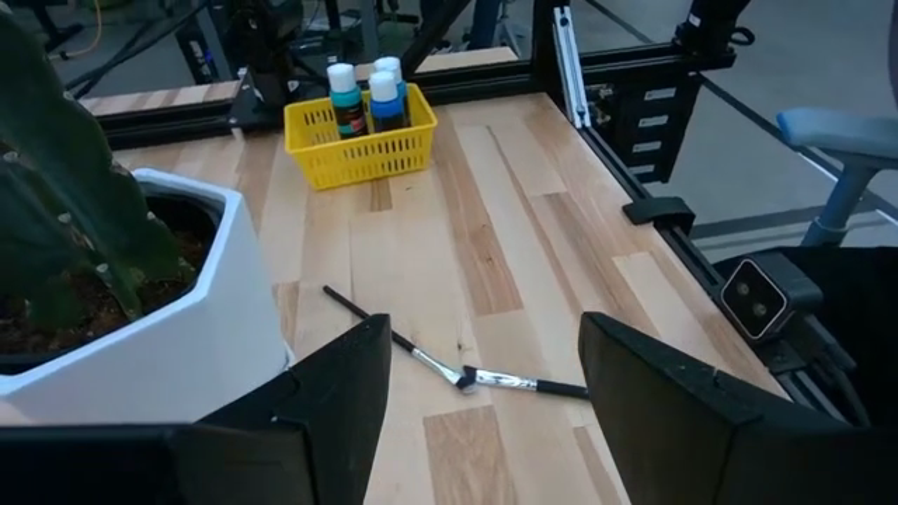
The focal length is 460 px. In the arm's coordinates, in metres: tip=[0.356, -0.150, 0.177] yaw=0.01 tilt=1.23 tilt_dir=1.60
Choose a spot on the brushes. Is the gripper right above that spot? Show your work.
Brushes: pixel (463, 372)
Where the gripper would land: below the picture
Offset right in the picture ~ -0.015 m
Offset up in the picture ~ 0.120 m
Picture right, in the arm's axes = (cos(yaw), sin(yaw)) = (cos(0.01), sin(0.01)) = (1.000, 0.010)
Picture up, in the arm's axes = (-sin(yaw), cos(yaw)) = (-0.010, 1.000)
Move = offset right * picture right + offset up * picture up = -0.015 * (1.000, 0.010) + 0.120 * (-0.010, 1.000) = (-0.016, 0.120) m
Target = tip + move = (0.356, -0.150) + (-0.016, 0.120) = (0.340, -0.030) m
Distance to move = sqrt((-0.016)**2 + 0.120**2) = 0.121 m
Lined up (within 0.02 m)? 0.121 >= 0.02, so no
